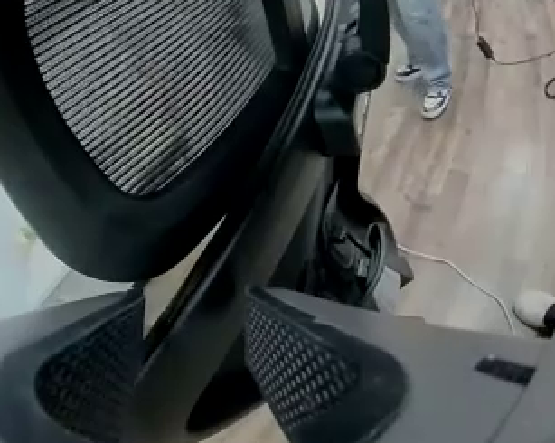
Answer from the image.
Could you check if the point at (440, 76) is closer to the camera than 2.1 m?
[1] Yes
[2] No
1
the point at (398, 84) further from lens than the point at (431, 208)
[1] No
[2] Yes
2
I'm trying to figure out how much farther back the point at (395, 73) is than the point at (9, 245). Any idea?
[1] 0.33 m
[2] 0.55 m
2
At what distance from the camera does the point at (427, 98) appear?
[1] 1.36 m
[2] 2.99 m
1
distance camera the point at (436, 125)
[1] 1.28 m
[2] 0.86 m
1
